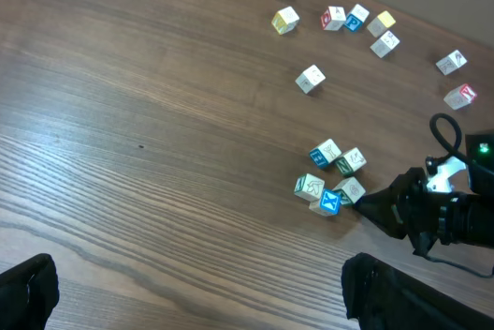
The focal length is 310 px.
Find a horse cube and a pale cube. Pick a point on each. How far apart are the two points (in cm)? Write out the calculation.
Horse cube: at (286, 19), depth ≈ 52.3 cm
Pale cube: at (451, 63), depth ≈ 57.9 cm
Difference in the image plane ≈ 33.8 cm
Depth difference = 57.9 - 52.3 = 5.6 cm
Total distance = √(difference in the image plane² + depth difference²) = √(33.8² + 5.6²) = 34.3 cm
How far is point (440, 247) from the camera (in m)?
0.488
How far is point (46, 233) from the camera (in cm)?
39.0
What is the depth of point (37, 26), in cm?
46.6
